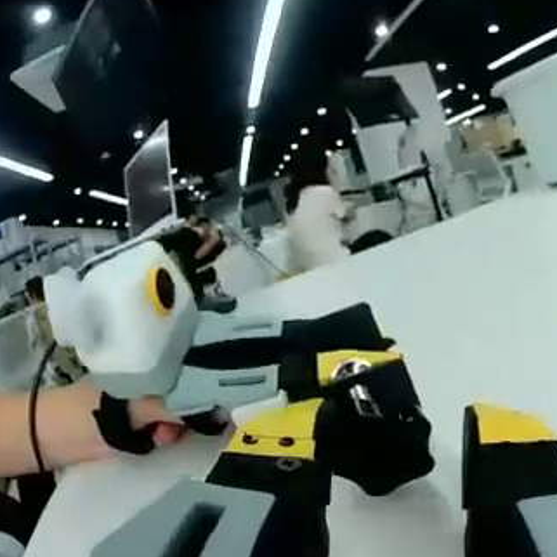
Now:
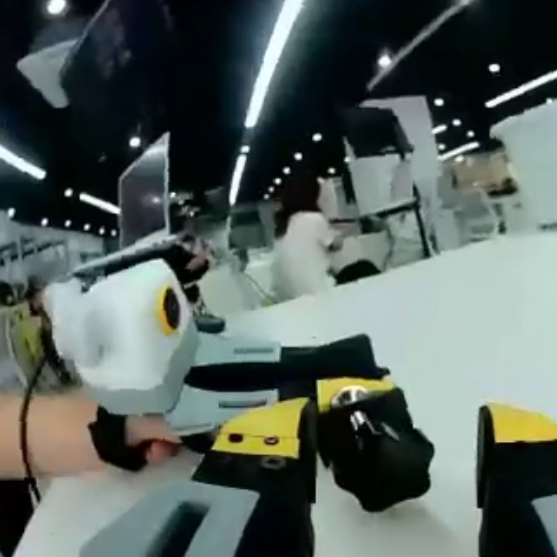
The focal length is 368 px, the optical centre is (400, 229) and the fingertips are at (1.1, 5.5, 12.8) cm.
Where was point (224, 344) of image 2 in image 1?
[225, 322]
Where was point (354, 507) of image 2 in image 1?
[358, 493]
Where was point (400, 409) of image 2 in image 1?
[403, 382]
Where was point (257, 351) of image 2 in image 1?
[257, 326]
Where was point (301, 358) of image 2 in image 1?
[301, 330]
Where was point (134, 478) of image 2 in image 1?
[142, 462]
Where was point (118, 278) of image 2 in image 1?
[109, 263]
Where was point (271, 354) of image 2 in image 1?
[271, 329]
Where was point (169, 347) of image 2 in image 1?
[163, 328]
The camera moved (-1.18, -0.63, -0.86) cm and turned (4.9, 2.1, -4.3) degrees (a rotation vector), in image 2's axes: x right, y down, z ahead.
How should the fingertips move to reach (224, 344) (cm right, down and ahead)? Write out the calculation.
Match in image 1: (225, 322)
Lens distortion: large, but it mostly cancels out here
With the camera's turn undone = (225, 322) rotated by (-4.9, -2.1, 4.3) degrees = (196, 344)
Parallax in x = 196 - 224 = -28 px
Pixels from centre = 196 - 400 = -204 px
Depth = (focal length * move right - pixels from centre * move ahead) / parallax = (368 * (-1.18) - (-204) * (-0.86)) / (-28) = (-434.24 - 175.44) / (-28) = -609.68 / (-28) = 21.8 cm
Right of the camera ≈ -11.8 cm
Down from the camera ≈ 7.7 cm
Offset = (right, down, depth) - fingertips = (-11.8, 7.7, 21.8) - (1.1, 5.5, 12.8) = (-12.9, 2.2, 9.0) cm
Is that point where the fingertips would close? no
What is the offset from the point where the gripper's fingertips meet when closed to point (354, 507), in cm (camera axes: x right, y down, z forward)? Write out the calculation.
Match in image 1: (358, 493)
Lens distortion: too large to triangulate
Estimated depth ≈ 13.3 cm
Right of the camera ≈ -2.1 cm
Down from the camera ≈ 12.9 cm
Offset = (right, down, depth) - fingertips = (-2.1, 12.9, 13.3) - (1.1, 5.5, 12.8) = (-3.2, 7.4, 0.5) cm
Is that point where the fingertips would close? no
